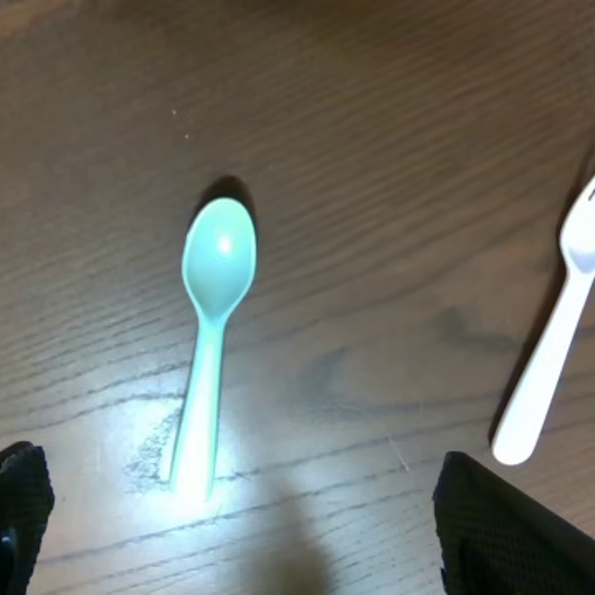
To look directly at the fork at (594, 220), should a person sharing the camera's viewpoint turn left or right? right
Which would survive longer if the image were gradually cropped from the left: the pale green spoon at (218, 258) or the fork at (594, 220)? the fork
